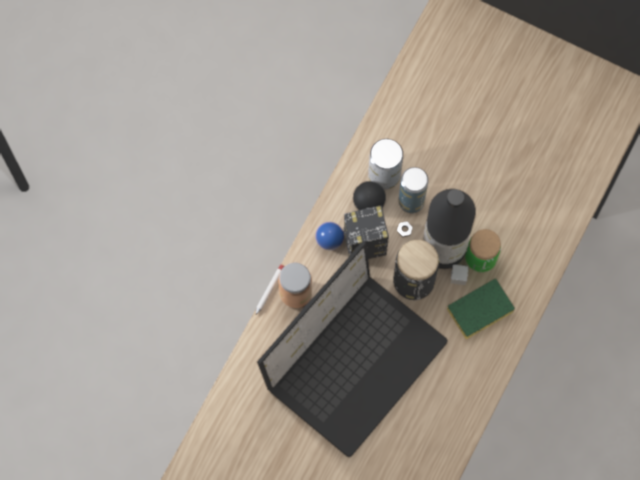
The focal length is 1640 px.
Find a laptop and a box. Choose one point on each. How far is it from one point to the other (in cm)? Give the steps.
Laptop: at (349, 355), depth: about 318.5 cm
Box: at (366, 231), depth: about 314.4 cm
Difference across the image: about 24.3 cm
Depth difference = 318.5 - 314.4 = 4.1 cm
Total distance = sqrt(difference across the image^2 + depth difference^2) = sqrt(24.3^2 + 4.1^2) = 24.6 cm
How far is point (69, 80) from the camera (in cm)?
431.1
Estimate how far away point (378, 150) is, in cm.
319.7
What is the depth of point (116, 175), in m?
4.231
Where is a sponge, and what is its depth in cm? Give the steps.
Position in the image: (480, 308)
Edges: (456, 322), (506, 294)
Apparent size = sqrt((506 - 456)^2 + (322 - 294)^2) = 57 px
True size: about 11.3 cm
Depth = focal length * true size / apparent size = 1640 * 11.3 / 57 = 325.1 cm
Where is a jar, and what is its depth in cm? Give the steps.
Position in the image: (483, 250)
Edges: (468, 245), (498, 255)
Apparent size = sqrt((498 - 468)^2 + (255 - 245)^2) = 32 px
True size: about 6.0 cm
Depth = focal length * true size / apparent size = 1640 * 6.0 / 32 = 307.5 cm
